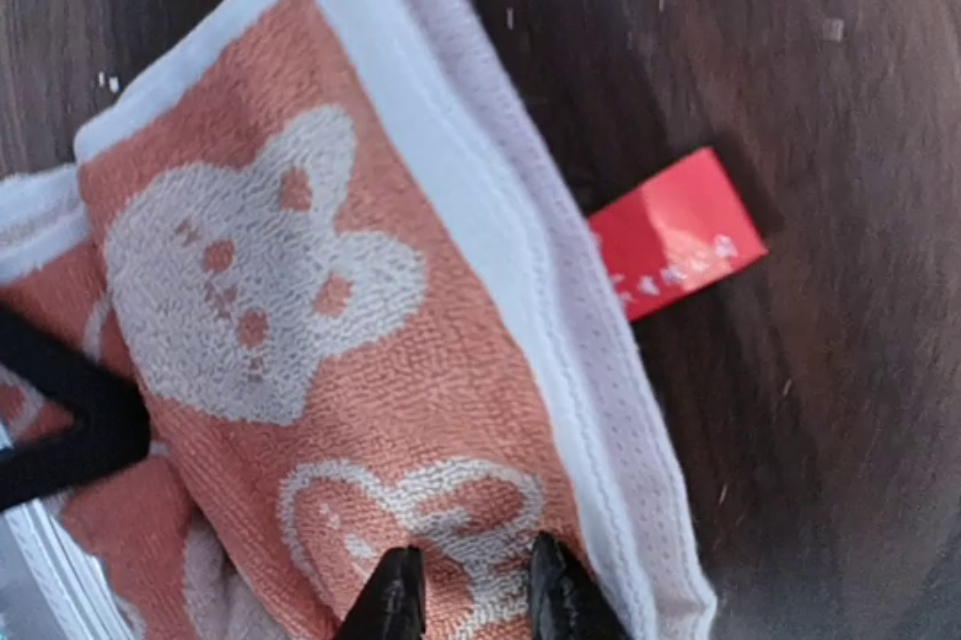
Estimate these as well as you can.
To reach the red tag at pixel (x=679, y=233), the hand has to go right.
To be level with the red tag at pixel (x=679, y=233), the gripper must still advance 8 millimetres.
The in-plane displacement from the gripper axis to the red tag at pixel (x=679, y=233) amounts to 26 millimetres right and 59 millimetres up.
